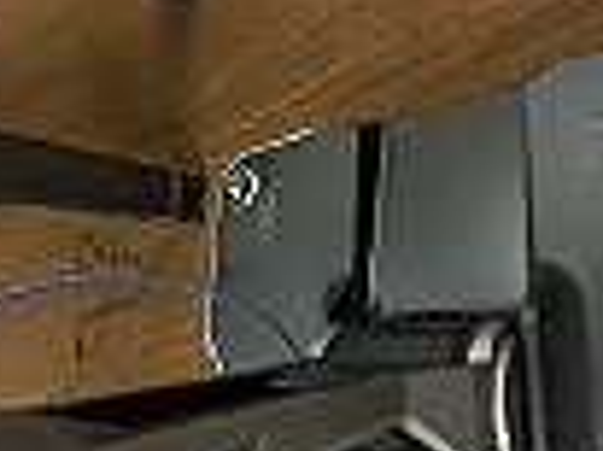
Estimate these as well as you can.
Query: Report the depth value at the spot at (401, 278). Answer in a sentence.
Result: From the lens, the spot at (401, 278) is about 57.0 cm away.
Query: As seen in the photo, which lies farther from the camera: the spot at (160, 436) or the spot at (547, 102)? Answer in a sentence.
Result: From the camera's viewpoint, the farther of the spot at (160, 436) and the spot at (547, 102) is the spot at (547, 102).
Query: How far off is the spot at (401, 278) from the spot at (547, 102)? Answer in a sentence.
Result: Taking depth into account, the spot at (547, 102) and the spot at (401, 278) are 22.9 cm apart.
